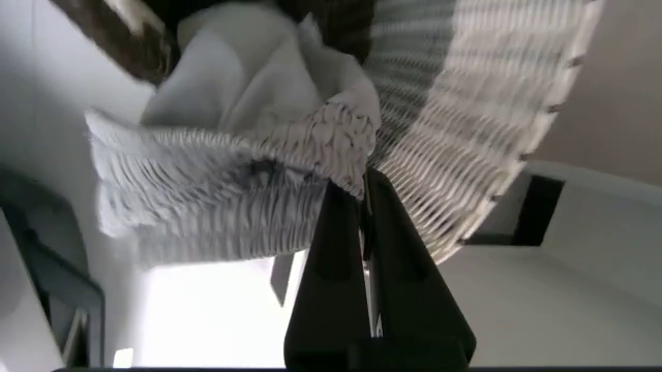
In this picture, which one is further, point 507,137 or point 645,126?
point 645,126

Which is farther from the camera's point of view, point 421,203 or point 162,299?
point 162,299

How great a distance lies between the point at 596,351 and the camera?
22.24 inches

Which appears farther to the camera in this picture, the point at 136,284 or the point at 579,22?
the point at 136,284

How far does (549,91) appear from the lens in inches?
9.79

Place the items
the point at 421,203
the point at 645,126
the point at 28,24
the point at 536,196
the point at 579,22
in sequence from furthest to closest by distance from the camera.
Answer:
the point at 536,196
the point at 645,126
the point at 28,24
the point at 421,203
the point at 579,22

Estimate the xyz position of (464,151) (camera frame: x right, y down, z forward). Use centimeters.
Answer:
(12.4, -3.0, 30.5)

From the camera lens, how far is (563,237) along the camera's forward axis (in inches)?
35.70

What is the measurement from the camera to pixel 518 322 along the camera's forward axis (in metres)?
0.565

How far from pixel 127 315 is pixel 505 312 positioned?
2.336 ft

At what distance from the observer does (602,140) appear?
0.684 m

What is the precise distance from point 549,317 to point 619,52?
539 mm

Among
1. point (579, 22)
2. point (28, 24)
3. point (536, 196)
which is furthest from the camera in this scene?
point (536, 196)

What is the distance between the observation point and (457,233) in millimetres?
283

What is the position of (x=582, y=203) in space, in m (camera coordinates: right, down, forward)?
(0.676, 0.050, 0.878)

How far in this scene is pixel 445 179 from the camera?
0.314m

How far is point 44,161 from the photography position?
1.652 feet

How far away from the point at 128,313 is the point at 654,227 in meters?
1.146

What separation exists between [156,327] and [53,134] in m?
0.422

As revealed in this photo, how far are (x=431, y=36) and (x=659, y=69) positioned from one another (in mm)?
567

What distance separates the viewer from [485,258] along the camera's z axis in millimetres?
776

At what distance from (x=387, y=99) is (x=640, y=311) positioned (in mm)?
776

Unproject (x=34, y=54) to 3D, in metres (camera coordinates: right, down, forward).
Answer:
(-0.410, -0.181, 0.458)
